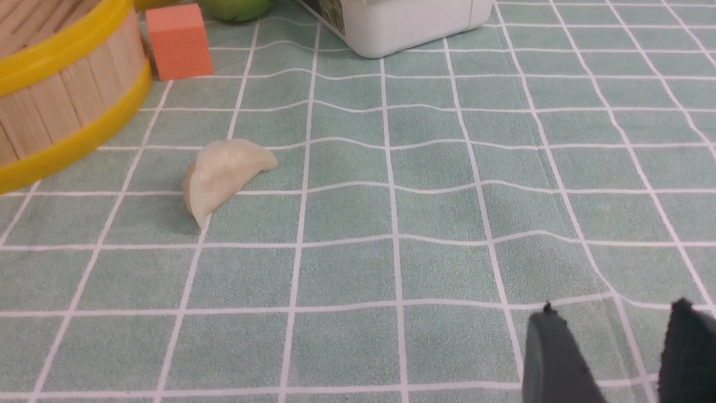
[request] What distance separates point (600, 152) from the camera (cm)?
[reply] Approximately 34.4 cm.
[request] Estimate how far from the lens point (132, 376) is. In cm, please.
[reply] Approximately 24.2 cm.
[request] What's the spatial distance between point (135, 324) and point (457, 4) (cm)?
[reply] Approximately 30.6 cm.
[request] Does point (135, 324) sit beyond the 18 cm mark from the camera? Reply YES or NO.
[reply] YES.
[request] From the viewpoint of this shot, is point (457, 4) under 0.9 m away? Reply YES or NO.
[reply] YES.
